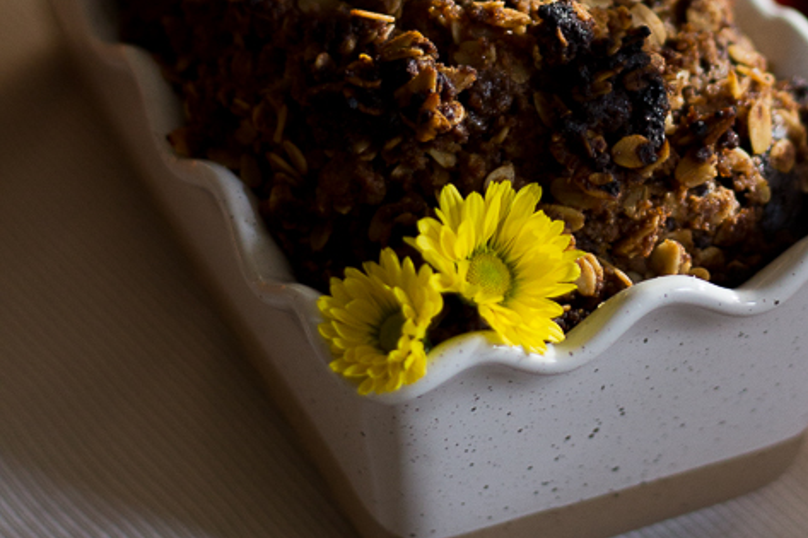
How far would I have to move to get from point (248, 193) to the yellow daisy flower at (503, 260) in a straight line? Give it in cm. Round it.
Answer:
6
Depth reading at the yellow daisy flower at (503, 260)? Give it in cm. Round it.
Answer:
52
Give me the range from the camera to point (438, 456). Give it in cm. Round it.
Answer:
52
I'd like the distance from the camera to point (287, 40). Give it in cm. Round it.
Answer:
55
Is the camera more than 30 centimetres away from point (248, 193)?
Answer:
Yes
